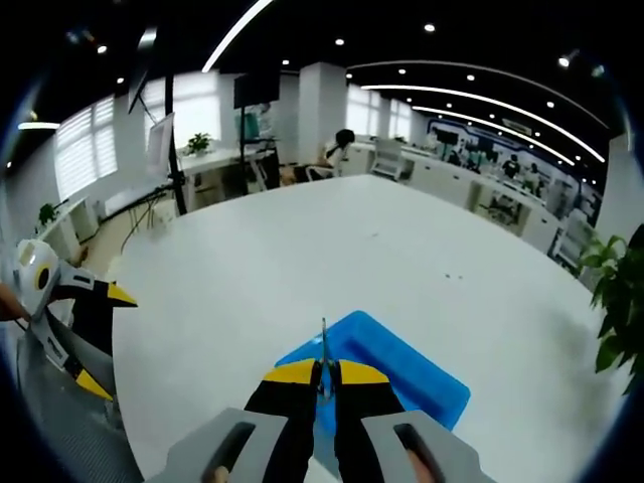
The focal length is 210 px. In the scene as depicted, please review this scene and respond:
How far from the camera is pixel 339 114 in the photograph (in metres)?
3.73

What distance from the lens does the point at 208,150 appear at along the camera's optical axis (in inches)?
104.43

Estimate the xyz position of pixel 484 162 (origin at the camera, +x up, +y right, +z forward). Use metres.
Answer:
(2.257, 3.832, 3.668)

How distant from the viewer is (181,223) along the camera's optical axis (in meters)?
0.53

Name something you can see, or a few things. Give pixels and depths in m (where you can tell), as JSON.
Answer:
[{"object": "container", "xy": [408, 380], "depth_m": 0.203}, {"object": "potted plant", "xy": [616, 303]}, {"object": "tweezers", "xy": [325, 346]}]

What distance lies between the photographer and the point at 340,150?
1952 mm

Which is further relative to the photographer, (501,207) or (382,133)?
(382,133)

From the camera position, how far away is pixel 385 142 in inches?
100.48

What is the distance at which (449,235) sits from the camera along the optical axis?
53.5 cm

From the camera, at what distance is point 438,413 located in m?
0.17

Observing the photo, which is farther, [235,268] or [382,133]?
[382,133]

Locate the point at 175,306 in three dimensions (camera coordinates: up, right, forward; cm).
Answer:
(-8.3, -24.7, 28.3)

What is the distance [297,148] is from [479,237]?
472.7 cm

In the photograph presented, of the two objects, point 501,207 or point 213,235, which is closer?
point 213,235

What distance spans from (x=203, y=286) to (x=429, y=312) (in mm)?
383

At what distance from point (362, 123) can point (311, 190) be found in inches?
211.02

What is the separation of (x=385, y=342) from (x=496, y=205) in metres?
4.44

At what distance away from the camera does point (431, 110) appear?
4656mm
